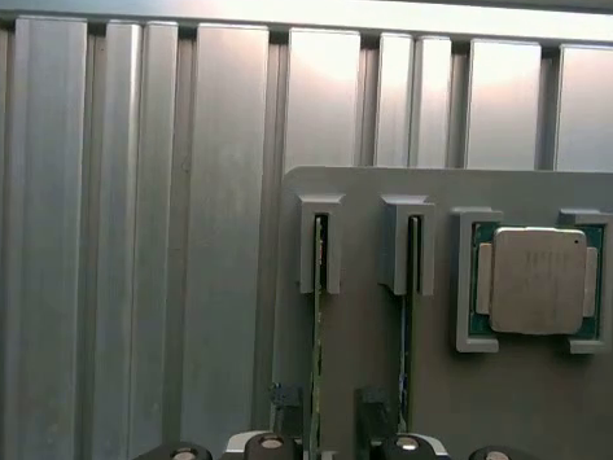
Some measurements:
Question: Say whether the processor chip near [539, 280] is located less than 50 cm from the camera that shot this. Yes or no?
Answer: Yes.

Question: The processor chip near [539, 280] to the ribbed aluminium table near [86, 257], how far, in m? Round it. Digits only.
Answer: 0.19

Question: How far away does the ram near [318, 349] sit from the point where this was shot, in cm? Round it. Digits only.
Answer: 20

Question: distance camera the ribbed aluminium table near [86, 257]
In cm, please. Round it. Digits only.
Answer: 22

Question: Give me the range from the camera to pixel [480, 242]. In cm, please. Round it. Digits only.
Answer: 21

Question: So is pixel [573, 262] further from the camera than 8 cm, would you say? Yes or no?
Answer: Yes.

